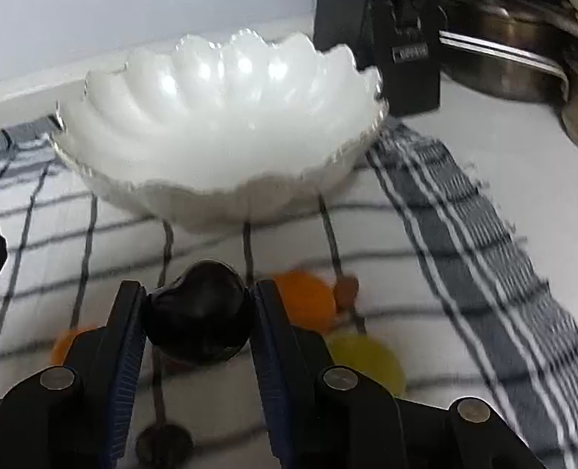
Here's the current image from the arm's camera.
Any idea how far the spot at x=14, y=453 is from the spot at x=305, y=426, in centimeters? 5.0 centimeters
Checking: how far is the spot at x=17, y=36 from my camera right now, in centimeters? 41.8 centimeters
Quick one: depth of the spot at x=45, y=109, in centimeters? 47.1 centimeters
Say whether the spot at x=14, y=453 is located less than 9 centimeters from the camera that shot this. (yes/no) yes
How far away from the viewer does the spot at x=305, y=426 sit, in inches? 3.1 inches
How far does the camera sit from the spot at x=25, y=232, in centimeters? 33.5 centimeters
